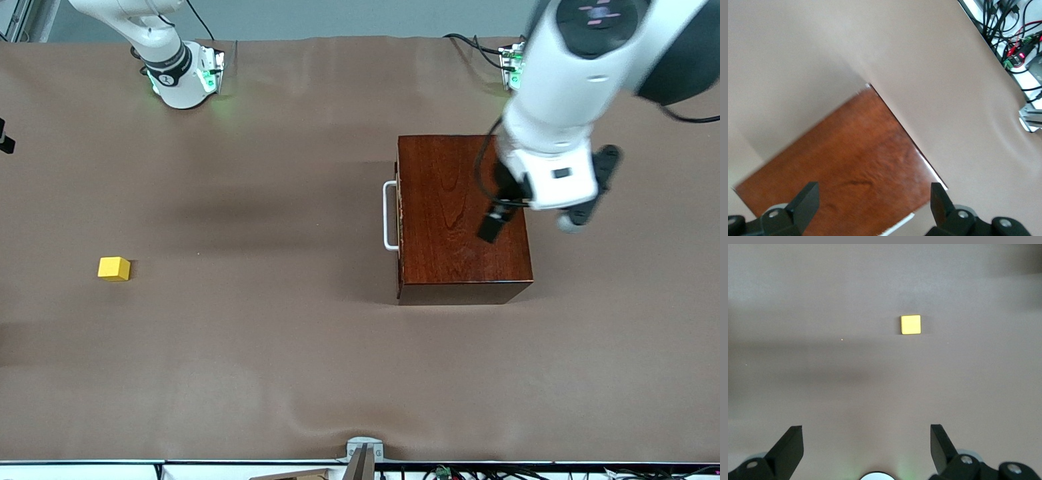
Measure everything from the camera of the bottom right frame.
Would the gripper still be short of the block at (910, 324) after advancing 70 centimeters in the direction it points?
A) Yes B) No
B
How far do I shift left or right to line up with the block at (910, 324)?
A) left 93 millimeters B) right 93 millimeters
B
